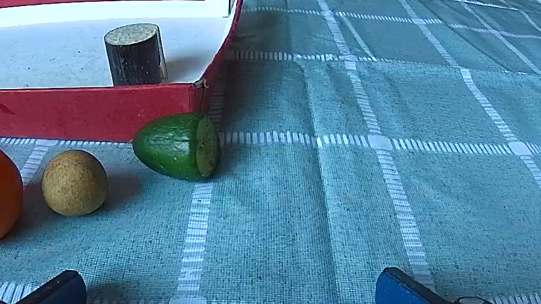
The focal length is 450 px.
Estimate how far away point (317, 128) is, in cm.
24.1
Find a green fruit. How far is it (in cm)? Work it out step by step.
Position in the image: (177, 145)
Endpoints: (133, 146), (218, 146)
Size in pixels = 218 − 133 = 85 px
Real size ≈ 4.0 cm
Depth = focal length × real size ÷ size in pixels = 450 × 4.0 ÷ 85 = 21.2 cm
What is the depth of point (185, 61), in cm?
30.4
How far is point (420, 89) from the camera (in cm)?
28.1
